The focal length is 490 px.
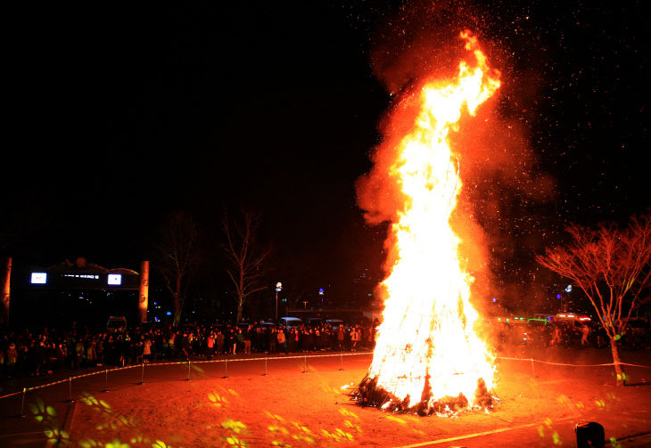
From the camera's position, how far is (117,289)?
124 feet

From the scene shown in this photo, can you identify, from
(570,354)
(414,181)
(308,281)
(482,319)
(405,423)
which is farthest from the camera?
(308,281)

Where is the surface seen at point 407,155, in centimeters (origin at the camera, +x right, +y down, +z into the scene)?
(242, -202, 1440)

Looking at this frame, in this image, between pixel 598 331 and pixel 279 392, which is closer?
pixel 279 392

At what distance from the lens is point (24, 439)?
31.5 feet

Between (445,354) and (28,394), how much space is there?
39.8ft

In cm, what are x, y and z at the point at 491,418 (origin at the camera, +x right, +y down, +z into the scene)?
(404, 473, 1193)

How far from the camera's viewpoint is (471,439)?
10.0 meters

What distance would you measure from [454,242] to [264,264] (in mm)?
31248

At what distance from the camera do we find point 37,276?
1453 inches

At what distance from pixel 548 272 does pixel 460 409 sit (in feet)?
160

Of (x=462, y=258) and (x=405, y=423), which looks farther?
(x=462, y=258)

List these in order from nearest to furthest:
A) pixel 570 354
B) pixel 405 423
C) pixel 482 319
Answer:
pixel 405 423
pixel 570 354
pixel 482 319

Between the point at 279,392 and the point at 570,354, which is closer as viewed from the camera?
the point at 279,392

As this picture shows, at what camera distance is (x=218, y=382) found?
1658cm

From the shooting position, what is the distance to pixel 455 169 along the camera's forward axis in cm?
1374

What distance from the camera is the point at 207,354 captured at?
79.2 feet

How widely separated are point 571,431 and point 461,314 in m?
4.40

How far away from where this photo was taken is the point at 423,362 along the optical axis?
12.9 metres

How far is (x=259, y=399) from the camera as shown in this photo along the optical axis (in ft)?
45.9

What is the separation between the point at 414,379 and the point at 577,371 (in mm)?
9892

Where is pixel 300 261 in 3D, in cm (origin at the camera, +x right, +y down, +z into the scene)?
(-248, 366, 4794)

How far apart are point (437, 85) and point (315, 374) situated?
37.6ft
